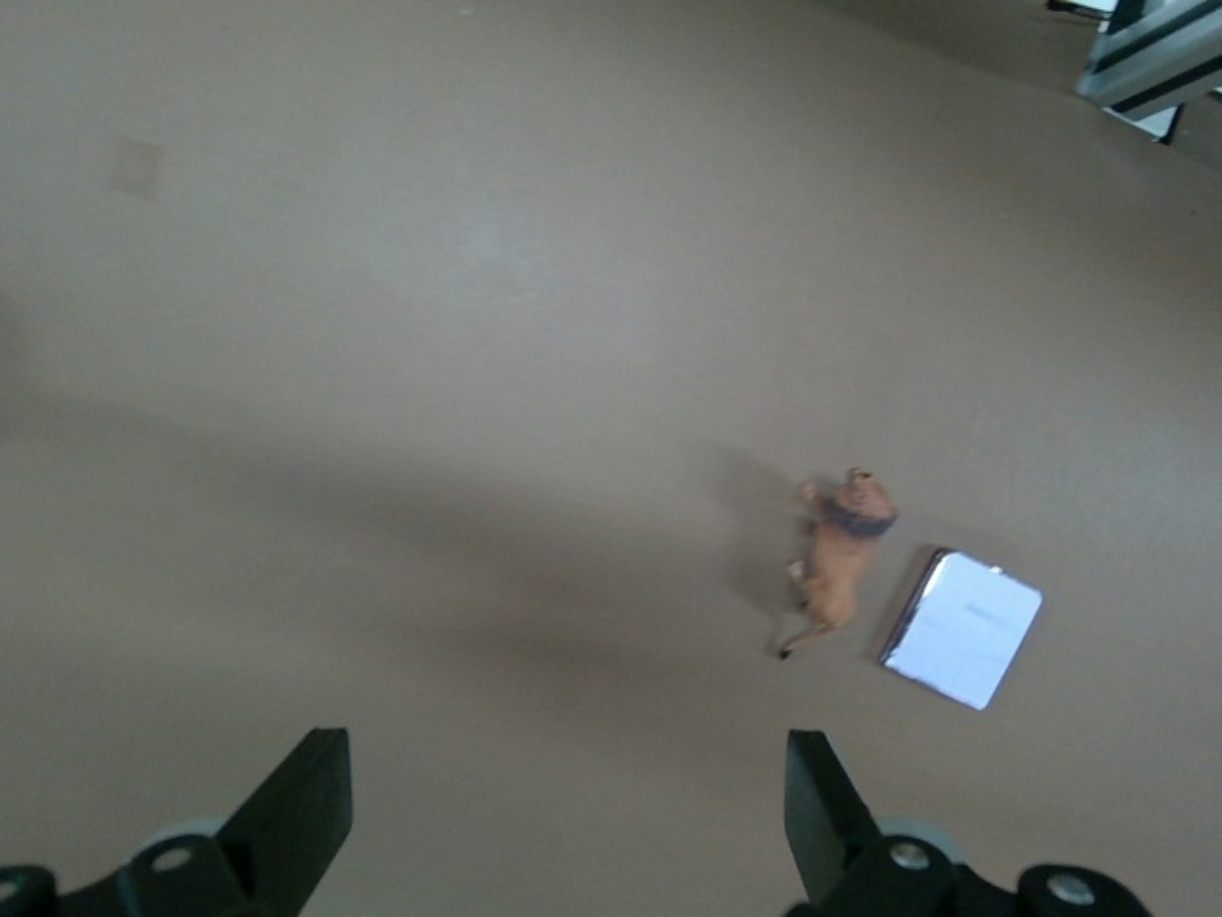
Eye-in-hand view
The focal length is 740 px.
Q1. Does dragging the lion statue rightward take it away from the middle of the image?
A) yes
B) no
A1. A) yes

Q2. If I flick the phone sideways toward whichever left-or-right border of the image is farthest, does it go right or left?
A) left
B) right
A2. A) left

